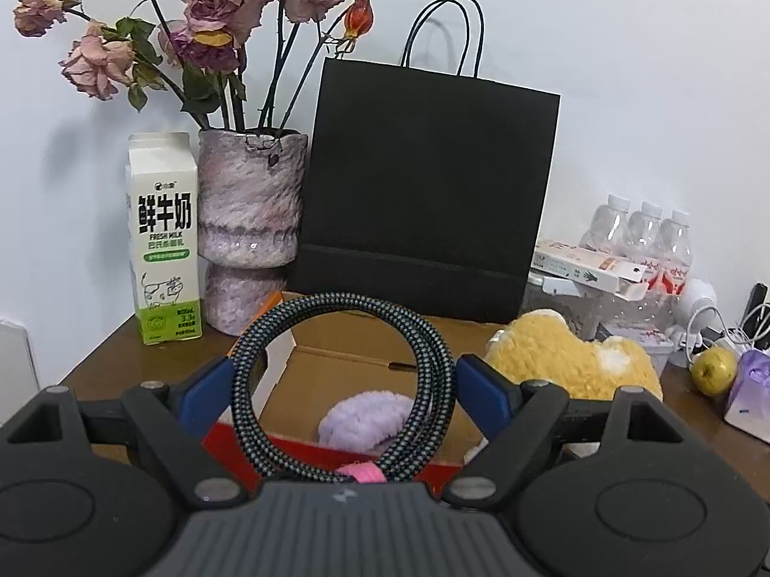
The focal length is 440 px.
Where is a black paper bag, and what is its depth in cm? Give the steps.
Location: (424, 187)
Edge pixels: (307, 171), (541, 211)
Span in the image = √((541 − 307)² + (211 − 171)²) = 237 px
Real span ≈ 25.2 cm
Depth = focal length × real span ÷ span in the image = 440 × 25.2 ÷ 237 = 46.8 cm
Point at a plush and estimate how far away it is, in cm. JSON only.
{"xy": [535, 346], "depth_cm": 18.8}
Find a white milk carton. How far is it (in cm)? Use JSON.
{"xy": [161, 169], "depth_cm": 41.7}
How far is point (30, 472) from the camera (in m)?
0.05
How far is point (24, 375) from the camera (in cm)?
72.4
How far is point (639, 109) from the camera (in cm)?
49.0
